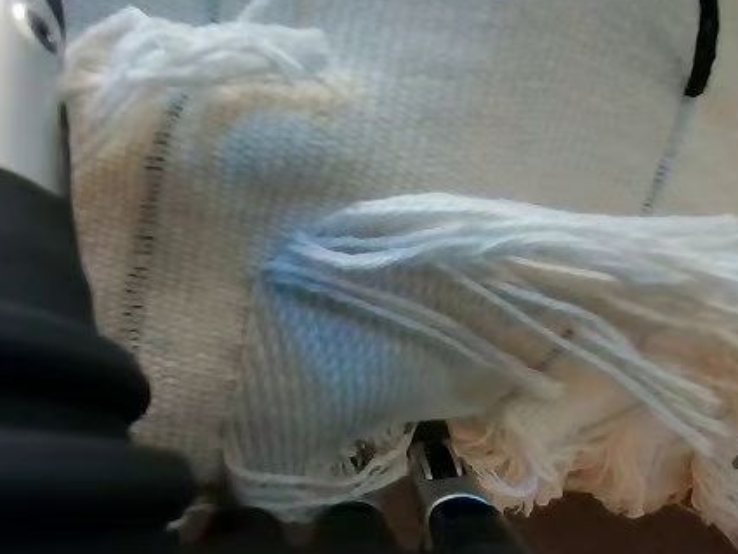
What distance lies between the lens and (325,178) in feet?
0.30

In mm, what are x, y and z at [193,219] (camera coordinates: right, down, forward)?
(-30, -10, 90)

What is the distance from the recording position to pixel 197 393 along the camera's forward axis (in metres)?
0.09

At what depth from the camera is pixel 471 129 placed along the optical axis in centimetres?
9.9

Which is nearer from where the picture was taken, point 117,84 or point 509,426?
point 117,84

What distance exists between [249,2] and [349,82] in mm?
24

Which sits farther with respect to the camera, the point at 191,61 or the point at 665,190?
the point at 665,190

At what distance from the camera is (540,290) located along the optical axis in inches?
3.83

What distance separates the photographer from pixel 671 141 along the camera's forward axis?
121 mm

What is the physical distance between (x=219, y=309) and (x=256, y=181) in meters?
0.02

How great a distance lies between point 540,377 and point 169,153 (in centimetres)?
7.9

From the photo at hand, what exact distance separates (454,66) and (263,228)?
42 mm

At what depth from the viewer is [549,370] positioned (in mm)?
108

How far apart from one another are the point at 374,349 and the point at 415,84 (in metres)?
0.05

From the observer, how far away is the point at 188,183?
0.289 feet

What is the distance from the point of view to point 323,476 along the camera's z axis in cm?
10.2

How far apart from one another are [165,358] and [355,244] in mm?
39

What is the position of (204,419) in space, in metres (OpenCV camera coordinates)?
(-0.030, 0.026, 0.094)

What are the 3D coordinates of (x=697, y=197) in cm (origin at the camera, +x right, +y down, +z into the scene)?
(6.5, -1.6, 12.6)

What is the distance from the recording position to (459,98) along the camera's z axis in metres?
0.10
